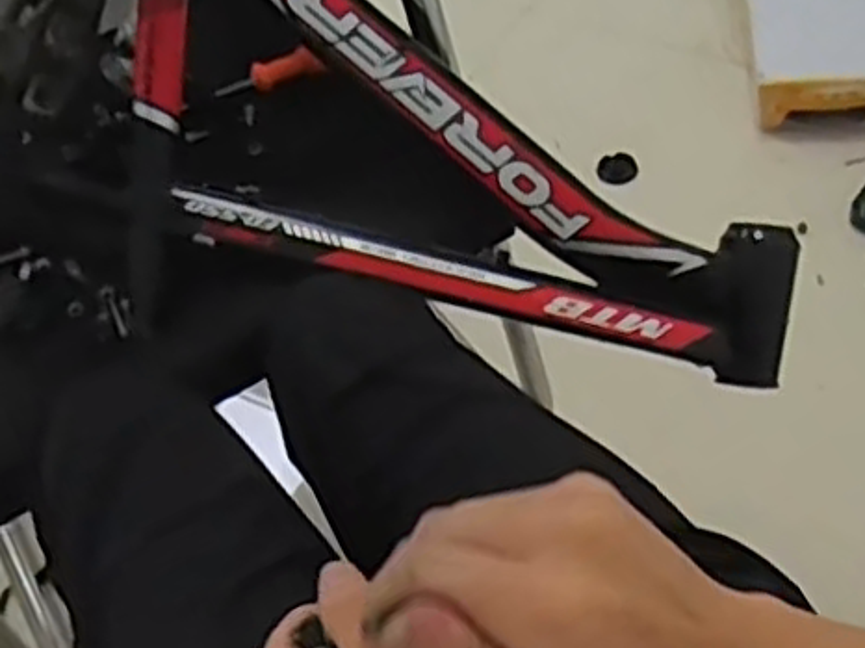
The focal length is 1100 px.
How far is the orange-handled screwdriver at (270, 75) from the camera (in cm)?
91.0
